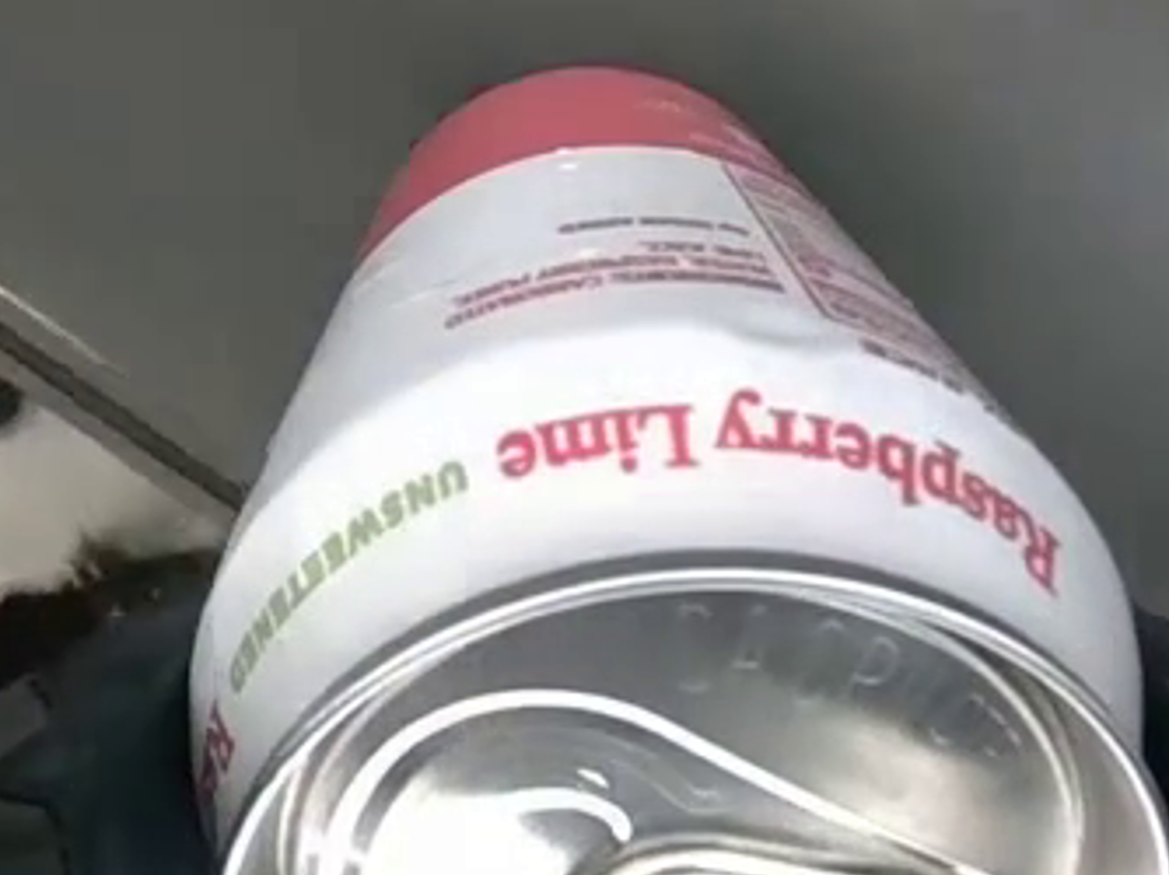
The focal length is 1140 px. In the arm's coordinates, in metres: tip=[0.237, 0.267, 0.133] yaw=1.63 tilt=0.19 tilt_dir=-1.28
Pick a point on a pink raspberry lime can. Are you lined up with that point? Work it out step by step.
Pink raspberry lime can: pixel (680, 621)
Going straight down, the gripper lands at: (633, 578)
Gap right in the image ≈ 0.005 m
Gap up in the image ≈ 0.024 m (as if seen from straight overhead; perspective puts the point's pixel below the landing spot)
Image right, in the arm's axes = (cos(yaw), sin(yaw)) = (cos(1.63), sin(1.63)) = (-0.059, 0.998)
Image up, in the arm's axes = (-sin(yaw), cos(yaw)) = (-0.998, -0.059)
Move = gap right × image right + gap up × image up = 0.005 × (-0.059, 0.998) + 0.024 × (-0.998, -0.059) = (-0.024, 0.004) m
Target = tip + move = (0.237, 0.267) + (-0.024, 0.004) = (0.213, 0.271) m
Length of the move = √((-0.024)² + 0.004²) = 0.024 m
Lined up (within 0.02 m)? 0.024 ≥ 0.02, so no
